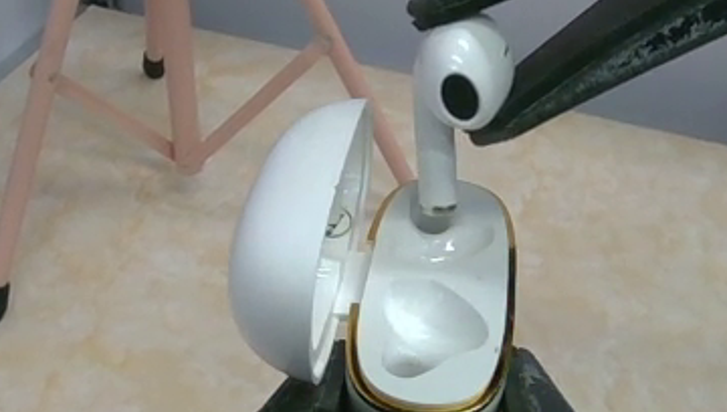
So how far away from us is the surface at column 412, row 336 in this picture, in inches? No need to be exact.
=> It's about 5 inches away.
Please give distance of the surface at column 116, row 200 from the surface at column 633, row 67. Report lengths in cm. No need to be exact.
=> I'd say 56 centimeters.
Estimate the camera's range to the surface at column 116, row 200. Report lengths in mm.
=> Estimated at 643 millimeters.
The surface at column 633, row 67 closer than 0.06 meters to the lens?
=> no
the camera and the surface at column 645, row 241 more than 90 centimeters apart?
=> no
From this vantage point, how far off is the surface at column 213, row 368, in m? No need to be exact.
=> Its depth is about 0.53 meters.
